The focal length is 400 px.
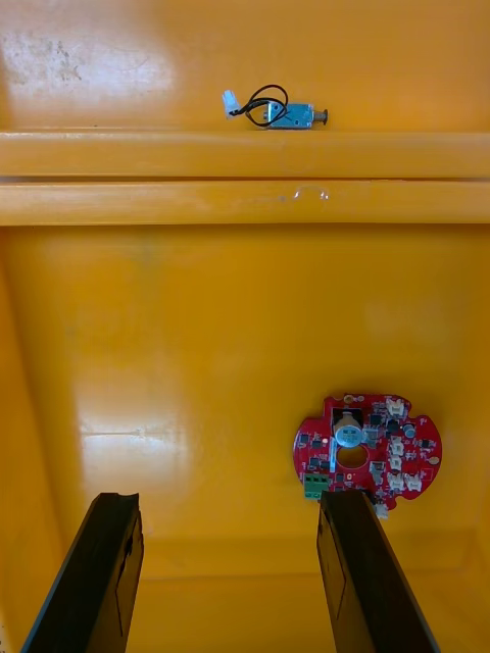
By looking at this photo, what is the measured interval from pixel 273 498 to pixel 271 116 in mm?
233

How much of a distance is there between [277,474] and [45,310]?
0.578ft

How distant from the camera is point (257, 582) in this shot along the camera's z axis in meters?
0.293

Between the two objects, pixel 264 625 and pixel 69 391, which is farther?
pixel 264 625

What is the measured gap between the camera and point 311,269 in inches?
8.51

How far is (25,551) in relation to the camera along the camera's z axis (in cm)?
23.9

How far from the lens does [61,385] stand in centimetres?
23.8

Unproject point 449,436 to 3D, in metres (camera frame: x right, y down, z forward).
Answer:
(0.139, 0.077, 0.258)

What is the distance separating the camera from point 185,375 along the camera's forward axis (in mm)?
237

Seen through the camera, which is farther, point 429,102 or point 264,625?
point 264,625

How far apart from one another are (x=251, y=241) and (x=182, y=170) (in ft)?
0.249

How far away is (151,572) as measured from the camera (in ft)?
0.959

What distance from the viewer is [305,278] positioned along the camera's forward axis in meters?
0.218

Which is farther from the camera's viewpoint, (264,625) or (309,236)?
(264,625)

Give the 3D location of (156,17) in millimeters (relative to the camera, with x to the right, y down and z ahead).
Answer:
(-35, -133, 176)

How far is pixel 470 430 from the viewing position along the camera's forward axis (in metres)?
0.256

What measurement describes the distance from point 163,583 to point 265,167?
30.0 centimetres
